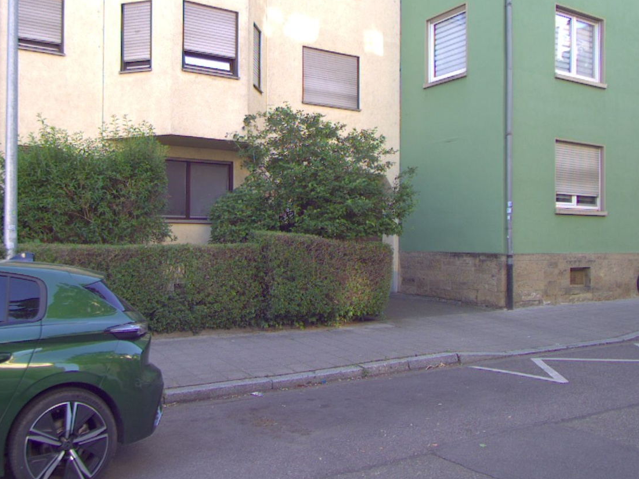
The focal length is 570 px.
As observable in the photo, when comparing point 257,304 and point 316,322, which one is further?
point 316,322

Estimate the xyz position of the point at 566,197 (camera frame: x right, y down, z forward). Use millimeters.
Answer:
(5713, -955, 14390)

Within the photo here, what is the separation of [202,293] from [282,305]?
1.31 m

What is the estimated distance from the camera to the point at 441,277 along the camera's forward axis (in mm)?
13868

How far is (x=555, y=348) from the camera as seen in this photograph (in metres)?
9.15

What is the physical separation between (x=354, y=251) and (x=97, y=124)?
537 cm

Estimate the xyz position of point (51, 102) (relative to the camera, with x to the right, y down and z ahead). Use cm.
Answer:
(-492, -242, 992)

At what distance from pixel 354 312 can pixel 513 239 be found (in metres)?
4.68

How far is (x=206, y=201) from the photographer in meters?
11.9

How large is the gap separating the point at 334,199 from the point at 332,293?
61.7 inches

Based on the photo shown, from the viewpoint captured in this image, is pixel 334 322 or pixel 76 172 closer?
pixel 76 172

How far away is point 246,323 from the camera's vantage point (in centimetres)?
905

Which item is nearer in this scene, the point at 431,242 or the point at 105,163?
the point at 105,163

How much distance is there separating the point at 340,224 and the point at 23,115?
19.6 feet

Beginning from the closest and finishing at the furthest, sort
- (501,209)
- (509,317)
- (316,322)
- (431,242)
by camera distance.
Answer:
(316,322)
(509,317)
(501,209)
(431,242)

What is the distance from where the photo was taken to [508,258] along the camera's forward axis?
12.9 m

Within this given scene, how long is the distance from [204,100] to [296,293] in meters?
4.12

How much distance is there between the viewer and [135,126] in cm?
1032

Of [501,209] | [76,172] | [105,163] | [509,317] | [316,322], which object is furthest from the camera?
[501,209]

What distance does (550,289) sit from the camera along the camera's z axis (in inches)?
542

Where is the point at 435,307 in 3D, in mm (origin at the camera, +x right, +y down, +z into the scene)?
(2264, 1306, 11909)

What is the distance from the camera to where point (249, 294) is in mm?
9479

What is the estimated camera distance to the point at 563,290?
14.1 metres
